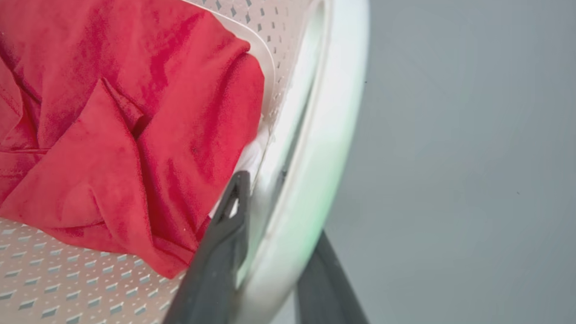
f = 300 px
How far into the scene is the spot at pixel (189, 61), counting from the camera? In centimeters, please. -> 19.1 cm
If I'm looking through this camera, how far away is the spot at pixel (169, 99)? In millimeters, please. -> 186 mm
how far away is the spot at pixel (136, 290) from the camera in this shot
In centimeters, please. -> 16.8 cm
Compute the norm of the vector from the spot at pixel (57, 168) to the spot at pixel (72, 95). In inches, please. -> 2.0 in
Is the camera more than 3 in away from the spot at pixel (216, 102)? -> Yep
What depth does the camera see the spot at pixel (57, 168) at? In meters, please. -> 0.170 m
